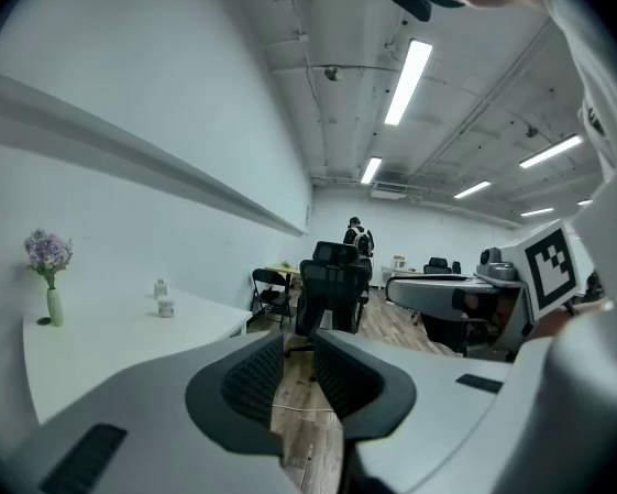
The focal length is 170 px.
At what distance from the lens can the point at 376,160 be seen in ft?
9.538

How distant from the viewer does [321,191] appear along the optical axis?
201.04 inches

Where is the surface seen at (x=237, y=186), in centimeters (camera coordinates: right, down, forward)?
(-56.9, -49.1, 122.1)

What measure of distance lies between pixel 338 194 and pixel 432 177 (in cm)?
287.3

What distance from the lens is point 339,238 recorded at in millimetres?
4922

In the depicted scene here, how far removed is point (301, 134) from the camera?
9.177ft

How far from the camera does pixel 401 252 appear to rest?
4.761 meters

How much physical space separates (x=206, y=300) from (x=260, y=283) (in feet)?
4.603

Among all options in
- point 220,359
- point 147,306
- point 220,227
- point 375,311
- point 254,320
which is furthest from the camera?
point 375,311

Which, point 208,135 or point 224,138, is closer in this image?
point 208,135

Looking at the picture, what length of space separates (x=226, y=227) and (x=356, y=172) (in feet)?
13.327

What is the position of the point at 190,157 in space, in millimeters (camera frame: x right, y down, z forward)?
(-639, -497, 724)

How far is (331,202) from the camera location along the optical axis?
198.83 inches

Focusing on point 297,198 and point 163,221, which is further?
point 297,198

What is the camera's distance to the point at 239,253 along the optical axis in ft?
5.404

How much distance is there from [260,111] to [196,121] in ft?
3.169

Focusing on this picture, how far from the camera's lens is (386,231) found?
484.8 cm

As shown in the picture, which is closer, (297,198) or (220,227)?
(220,227)

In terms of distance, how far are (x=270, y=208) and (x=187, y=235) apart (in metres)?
1.122

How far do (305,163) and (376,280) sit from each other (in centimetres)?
377.4

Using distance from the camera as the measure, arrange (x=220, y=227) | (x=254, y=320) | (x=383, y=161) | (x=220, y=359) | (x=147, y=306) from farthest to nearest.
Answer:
(x=383, y=161) > (x=254, y=320) > (x=220, y=227) > (x=147, y=306) > (x=220, y=359)

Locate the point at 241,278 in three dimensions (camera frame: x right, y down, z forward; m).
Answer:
(-0.740, 0.356, 1.732)

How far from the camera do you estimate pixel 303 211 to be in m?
3.842
